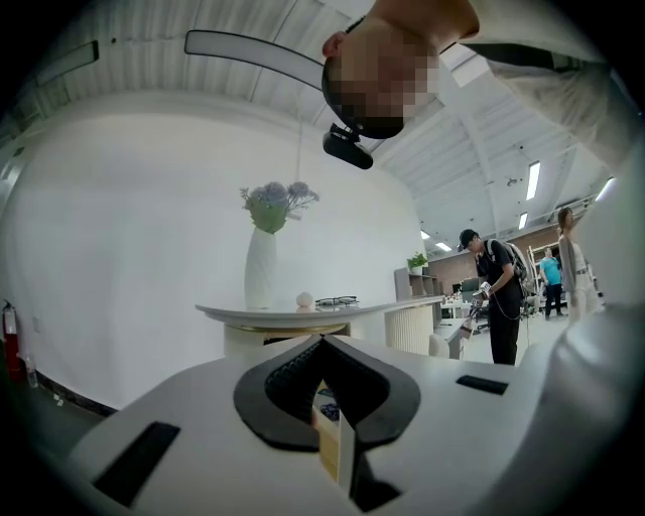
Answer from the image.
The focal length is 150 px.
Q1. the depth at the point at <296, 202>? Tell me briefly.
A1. 37.1 cm from the camera.

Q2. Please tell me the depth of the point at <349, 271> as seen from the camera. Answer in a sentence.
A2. It's roughly 109.7 cm from the lens.

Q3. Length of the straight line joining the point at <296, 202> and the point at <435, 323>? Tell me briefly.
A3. About 198.7 cm.

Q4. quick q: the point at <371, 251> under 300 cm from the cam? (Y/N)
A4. Y

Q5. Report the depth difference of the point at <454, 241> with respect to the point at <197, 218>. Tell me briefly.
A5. Around 387.4 cm, I think.

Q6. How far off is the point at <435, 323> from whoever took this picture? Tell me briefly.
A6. Depth: 146.9 cm.

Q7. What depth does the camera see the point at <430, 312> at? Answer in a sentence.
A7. The camera is 72.3 cm from the point at <430, 312>.

